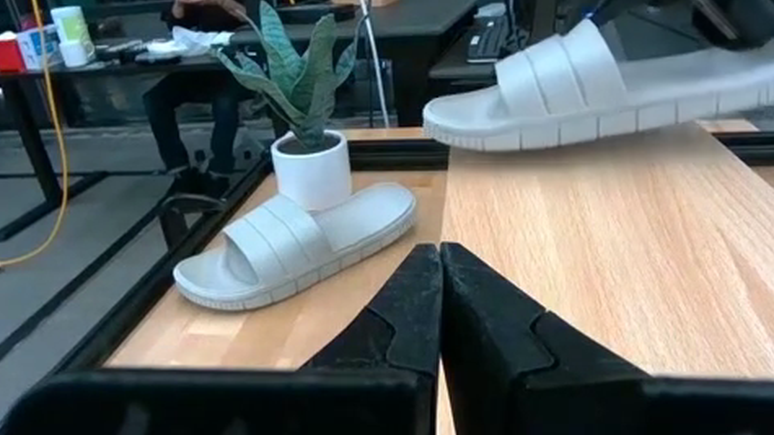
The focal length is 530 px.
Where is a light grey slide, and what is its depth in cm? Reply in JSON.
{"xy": [572, 96], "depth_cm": 35.8}
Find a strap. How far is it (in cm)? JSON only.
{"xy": [276, 235], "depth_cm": 50.2}
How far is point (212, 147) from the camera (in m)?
2.774
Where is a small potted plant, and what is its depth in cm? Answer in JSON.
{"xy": [300, 80], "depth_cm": 60.3}
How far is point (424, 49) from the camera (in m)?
1.025
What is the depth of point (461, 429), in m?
0.085
